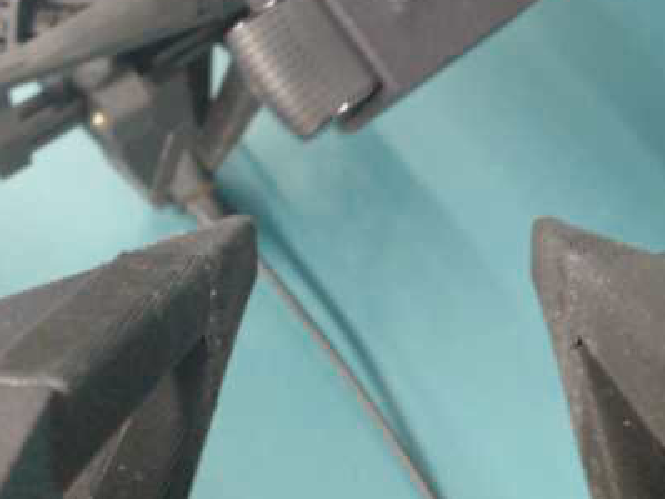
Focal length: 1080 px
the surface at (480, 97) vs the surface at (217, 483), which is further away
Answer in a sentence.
The surface at (480, 97) is further.
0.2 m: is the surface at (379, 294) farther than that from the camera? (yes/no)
Yes.
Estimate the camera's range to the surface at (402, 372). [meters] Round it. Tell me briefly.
Around 0.39 m.
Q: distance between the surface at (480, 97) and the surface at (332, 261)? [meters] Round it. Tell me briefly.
About 0.10 m.
